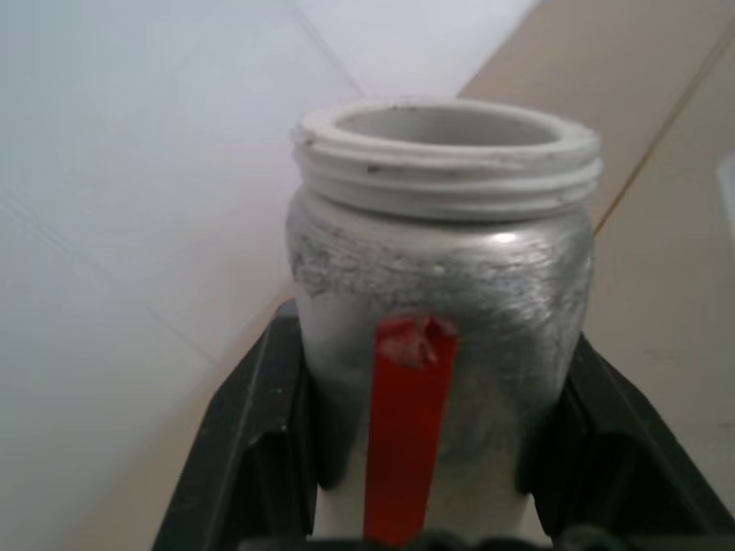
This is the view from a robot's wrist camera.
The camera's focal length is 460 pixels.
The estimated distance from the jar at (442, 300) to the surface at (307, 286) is 2cm.
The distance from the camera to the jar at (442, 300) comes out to 5cm.
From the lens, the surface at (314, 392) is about 7cm away.
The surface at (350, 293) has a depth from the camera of 6cm.
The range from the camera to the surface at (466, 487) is 7cm.
